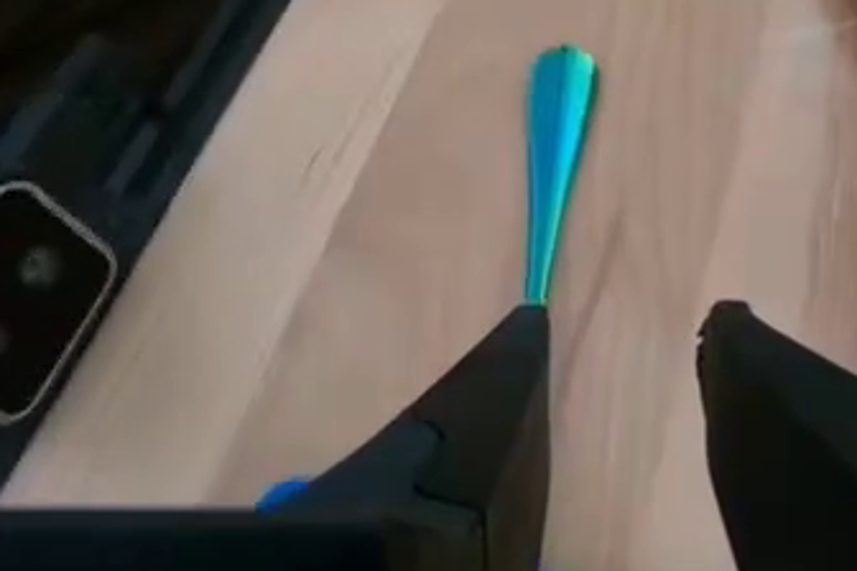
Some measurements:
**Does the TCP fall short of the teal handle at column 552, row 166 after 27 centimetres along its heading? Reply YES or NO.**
NO

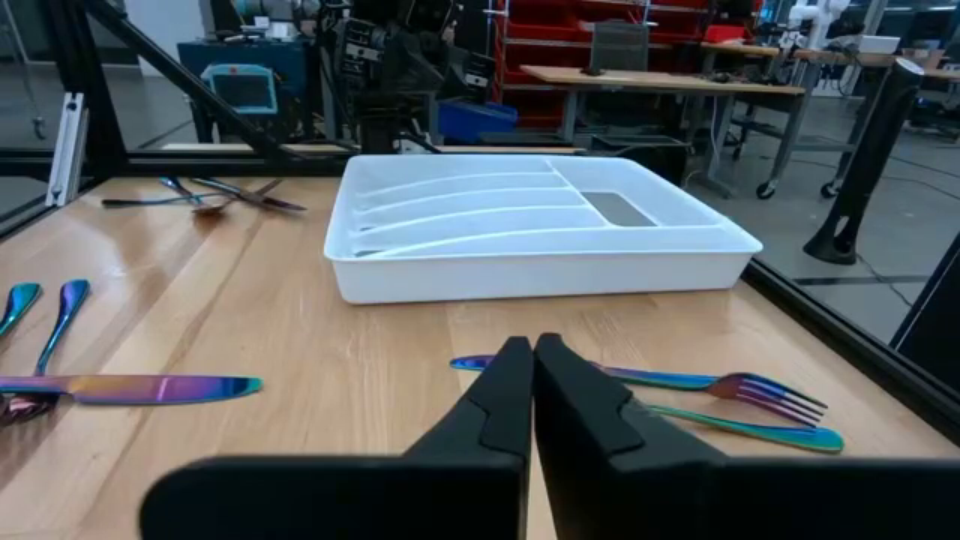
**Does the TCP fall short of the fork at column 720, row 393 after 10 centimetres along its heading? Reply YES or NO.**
YES

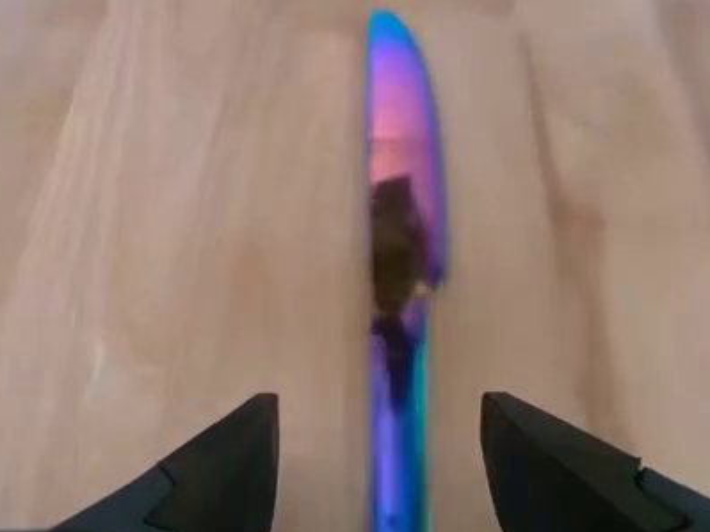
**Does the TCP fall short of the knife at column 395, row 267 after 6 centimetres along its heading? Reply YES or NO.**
NO

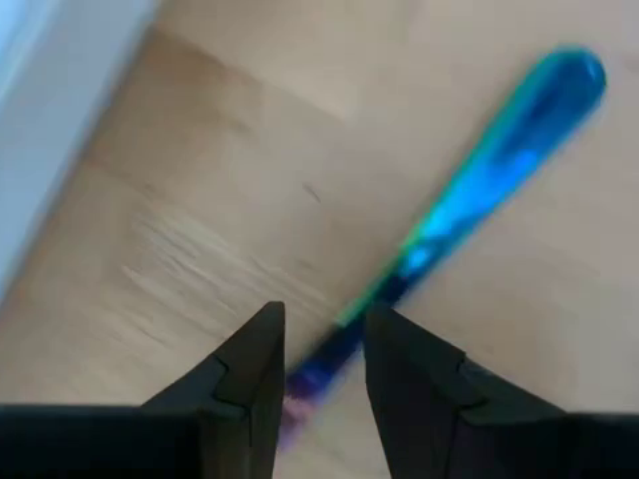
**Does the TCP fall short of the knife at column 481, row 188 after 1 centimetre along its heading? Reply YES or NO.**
YES

